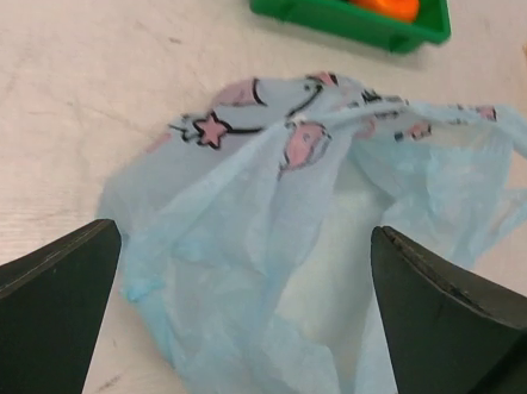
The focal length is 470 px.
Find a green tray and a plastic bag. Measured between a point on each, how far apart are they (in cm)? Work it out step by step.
Green tray: at (330, 14), depth ≈ 50.2 cm
Plastic bag: at (249, 211), depth ≈ 29.6 cm
Gap across the image ≈ 21.4 cm
Depth gap = 50.2 - 29.6 = 20.6 cm
Total distance = sqrt(gap across the image^2 + depth gap^2) = sqrt(21.4^2 + 20.6^2) = 29.7 cm
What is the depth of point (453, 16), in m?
0.66
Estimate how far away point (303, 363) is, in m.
0.29
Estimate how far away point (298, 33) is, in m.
0.53
